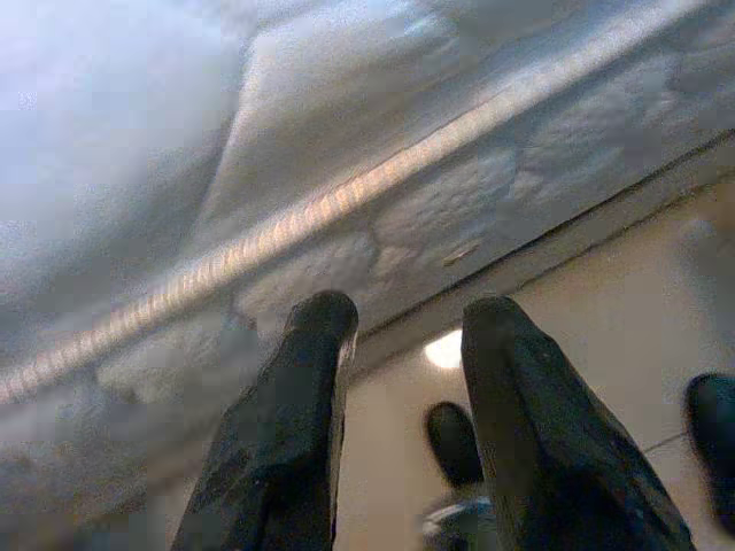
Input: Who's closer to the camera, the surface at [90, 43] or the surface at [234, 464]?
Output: The surface at [234, 464].
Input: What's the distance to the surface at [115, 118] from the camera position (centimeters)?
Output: Roughly 11.0 cm.
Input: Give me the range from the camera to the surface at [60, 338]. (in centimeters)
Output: Roughly 17.5 cm.
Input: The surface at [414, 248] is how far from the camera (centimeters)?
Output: Roughly 24.4 cm.
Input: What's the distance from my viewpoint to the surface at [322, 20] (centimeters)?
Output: Roughly 10.9 cm.
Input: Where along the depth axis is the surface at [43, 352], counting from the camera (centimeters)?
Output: Roughly 17.8 cm.
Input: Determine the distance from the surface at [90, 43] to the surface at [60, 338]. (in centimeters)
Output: Roughly 12.1 cm.
